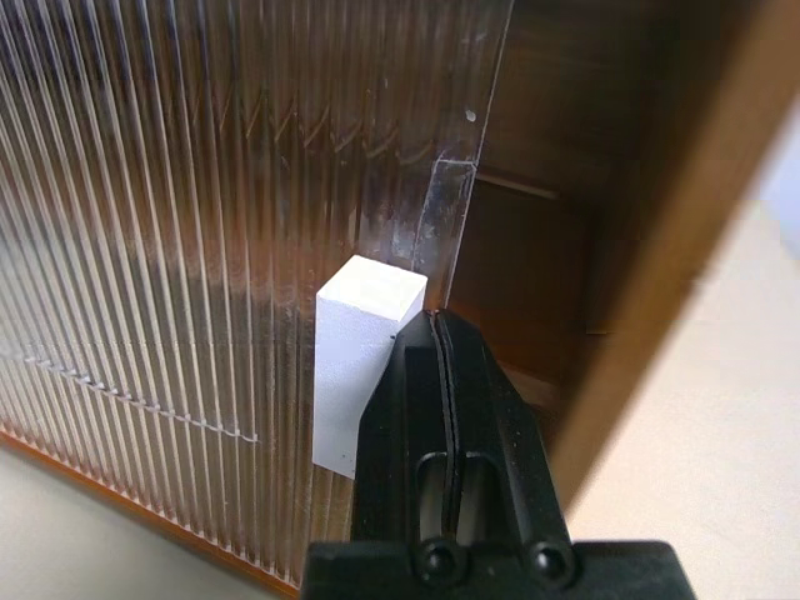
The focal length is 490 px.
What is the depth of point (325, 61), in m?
0.088
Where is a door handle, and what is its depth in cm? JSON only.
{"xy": [365, 363], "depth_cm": 9.9}
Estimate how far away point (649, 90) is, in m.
0.108
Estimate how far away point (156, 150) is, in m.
0.115
